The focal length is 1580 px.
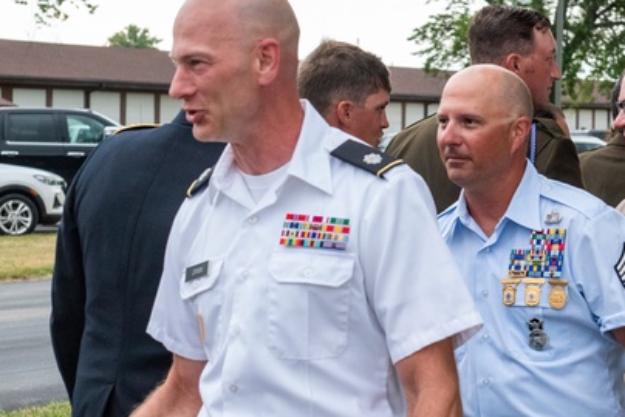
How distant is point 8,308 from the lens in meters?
16.8

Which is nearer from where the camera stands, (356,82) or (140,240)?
(140,240)

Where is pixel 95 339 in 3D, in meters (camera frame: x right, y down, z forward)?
(-0.59, 0.35, 4.29)

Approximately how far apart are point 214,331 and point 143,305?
99cm

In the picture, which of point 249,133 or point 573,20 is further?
point 573,20

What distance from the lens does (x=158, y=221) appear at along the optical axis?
420 cm

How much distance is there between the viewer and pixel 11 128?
30954mm

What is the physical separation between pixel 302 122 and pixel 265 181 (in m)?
0.15

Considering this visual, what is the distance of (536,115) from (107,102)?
202 feet

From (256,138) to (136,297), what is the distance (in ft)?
3.68

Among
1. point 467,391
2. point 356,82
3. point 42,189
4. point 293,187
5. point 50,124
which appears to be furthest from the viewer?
point 50,124

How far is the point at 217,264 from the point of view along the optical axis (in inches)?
126

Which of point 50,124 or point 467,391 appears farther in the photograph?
point 50,124

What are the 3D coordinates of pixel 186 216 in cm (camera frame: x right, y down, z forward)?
(-27, 2, 341)

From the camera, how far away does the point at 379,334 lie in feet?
10.1

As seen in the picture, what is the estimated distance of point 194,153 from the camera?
4.26 m

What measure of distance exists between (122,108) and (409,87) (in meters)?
16.3

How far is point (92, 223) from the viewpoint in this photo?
14.2 ft

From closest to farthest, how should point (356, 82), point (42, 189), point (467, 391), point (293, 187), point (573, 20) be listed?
point (293, 187)
point (467, 391)
point (356, 82)
point (42, 189)
point (573, 20)

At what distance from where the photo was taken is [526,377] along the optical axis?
3896 millimetres

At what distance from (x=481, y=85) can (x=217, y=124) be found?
1.03 m

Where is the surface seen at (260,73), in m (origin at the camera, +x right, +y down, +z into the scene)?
(-0.10, -0.27, 3.14)

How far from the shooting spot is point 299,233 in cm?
312
